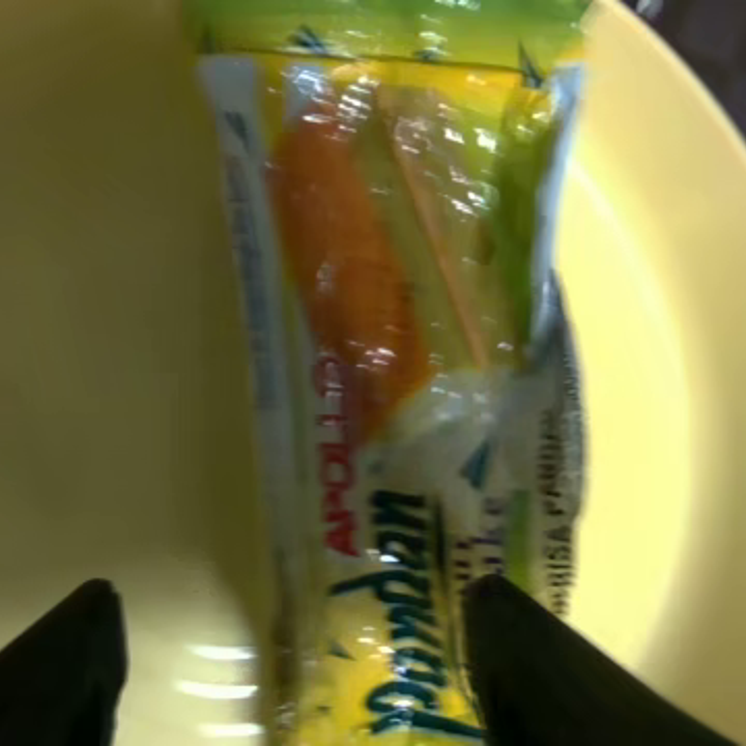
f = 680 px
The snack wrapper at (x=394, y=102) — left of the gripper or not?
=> No.
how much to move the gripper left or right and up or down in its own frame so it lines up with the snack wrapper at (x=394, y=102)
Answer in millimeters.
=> Right by 16 mm, up by 65 mm.
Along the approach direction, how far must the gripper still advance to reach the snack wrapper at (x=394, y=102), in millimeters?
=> 29 mm.
